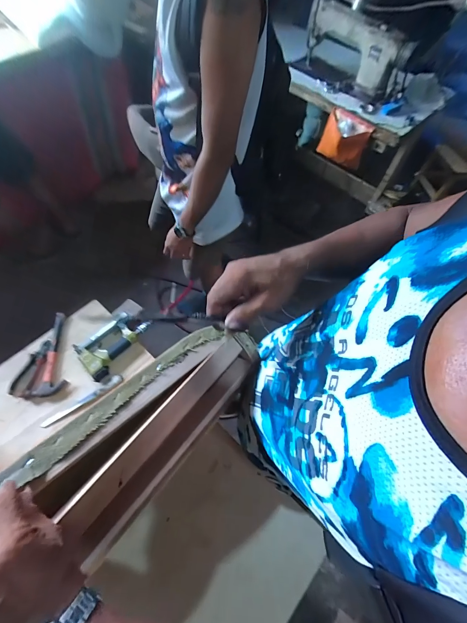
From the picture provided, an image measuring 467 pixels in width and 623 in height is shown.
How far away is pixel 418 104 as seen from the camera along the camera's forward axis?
1227 millimetres

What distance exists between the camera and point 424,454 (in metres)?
0.183

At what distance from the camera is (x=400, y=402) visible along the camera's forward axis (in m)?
0.207

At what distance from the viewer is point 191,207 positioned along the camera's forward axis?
0.751m

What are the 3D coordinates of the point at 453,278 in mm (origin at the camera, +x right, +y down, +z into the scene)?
(160, -24, 214)

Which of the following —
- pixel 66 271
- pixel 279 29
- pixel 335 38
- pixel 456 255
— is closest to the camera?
pixel 456 255

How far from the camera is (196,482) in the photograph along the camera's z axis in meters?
0.757

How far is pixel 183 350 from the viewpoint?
441 millimetres

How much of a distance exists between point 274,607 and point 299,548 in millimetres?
149

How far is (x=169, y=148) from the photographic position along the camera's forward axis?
770 millimetres

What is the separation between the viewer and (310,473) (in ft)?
0.901

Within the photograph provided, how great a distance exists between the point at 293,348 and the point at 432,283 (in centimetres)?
19.3

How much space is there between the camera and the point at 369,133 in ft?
3.835

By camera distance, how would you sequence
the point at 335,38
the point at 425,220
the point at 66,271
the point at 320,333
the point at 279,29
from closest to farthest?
the point at 320,333, the point at 425,220, the point at 279,29, the point at 335,38, the point at 66,271

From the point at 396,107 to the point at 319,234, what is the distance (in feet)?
3.692

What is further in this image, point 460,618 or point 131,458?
point 131,458

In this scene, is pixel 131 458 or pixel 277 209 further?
pixel 277 209

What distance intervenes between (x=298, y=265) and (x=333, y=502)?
0.243 metres

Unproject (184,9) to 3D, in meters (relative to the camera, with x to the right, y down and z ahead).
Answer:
(-0.088, -0.534, 0.511)

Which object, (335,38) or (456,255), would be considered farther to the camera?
(335,38)

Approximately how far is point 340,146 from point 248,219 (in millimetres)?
751

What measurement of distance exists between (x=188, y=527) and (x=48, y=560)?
0.567 m

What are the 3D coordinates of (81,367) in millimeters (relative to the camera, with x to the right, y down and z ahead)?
(-455, 168, 860)
